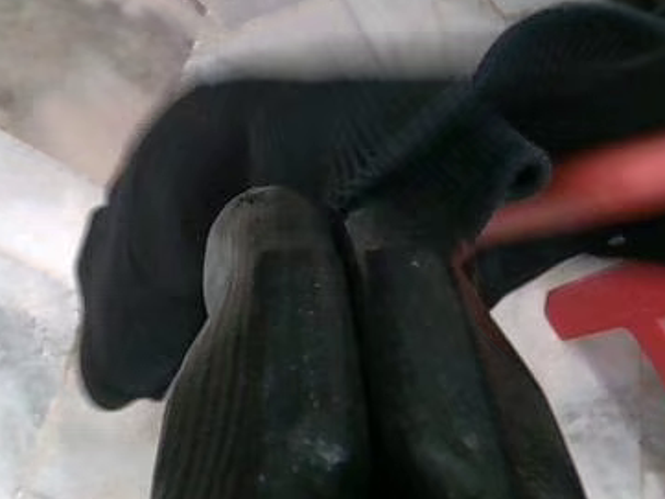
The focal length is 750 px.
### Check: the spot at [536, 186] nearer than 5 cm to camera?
no

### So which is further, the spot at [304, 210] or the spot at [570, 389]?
Between the spot at [570, 389] and the spot at [304, 210], the one that lies farther from the camera is the spot at [570, 389].

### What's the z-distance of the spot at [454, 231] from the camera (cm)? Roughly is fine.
The camera's distance to the spot at [454, 231] comes out to 9 cm.

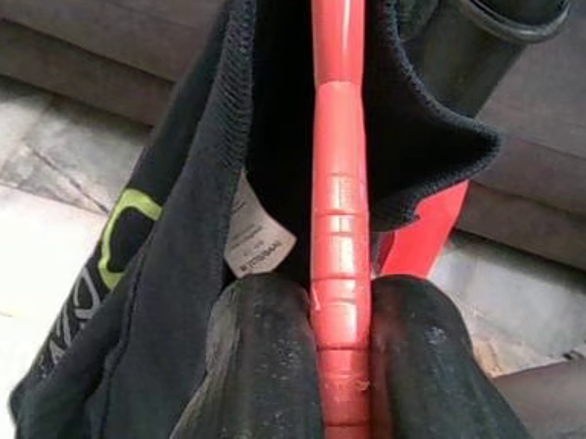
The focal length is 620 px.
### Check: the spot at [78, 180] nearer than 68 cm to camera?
no

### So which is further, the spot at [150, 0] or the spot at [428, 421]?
Between the spot at [428, 421] and the spot at [150, 0], the one that lies farther from the camera is the spot at [150, 0].

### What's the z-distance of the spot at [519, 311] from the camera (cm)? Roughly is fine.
The camera's distance to the spot at [519, 311] comes out to 121 cm.

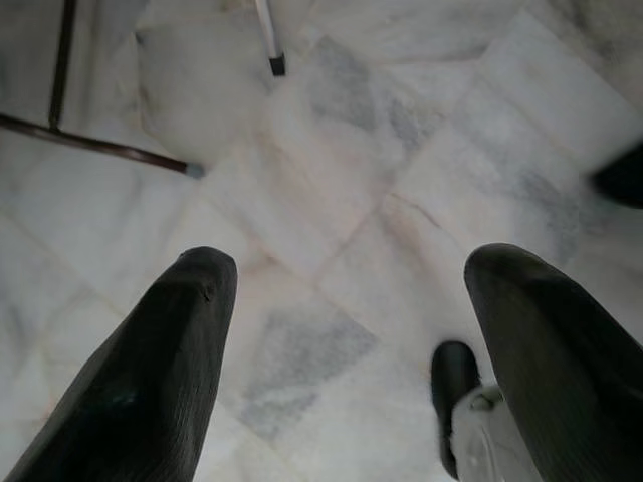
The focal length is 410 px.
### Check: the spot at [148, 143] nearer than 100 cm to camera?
yes

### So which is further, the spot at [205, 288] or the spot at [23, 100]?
Between the spot at [23, 100] and the spot at [205, 288], the one that lies farther from the camera is the spot at [23, 100].

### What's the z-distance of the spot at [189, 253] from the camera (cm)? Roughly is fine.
The camera's distance to the spot at [189, 253] comes out to 9 cm.

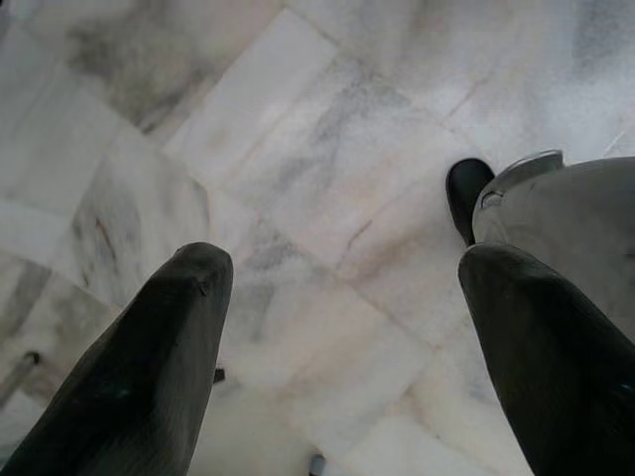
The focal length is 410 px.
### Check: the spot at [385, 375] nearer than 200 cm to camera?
yes

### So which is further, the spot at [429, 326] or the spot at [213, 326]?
Between the spot at [213, 326] and the spot at [429, 326], the one that lies farther from the camera is the spot at [429, 326].

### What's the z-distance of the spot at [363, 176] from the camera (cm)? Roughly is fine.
The camera's distance to the spot at [363, 176] comes out to 62 cm.

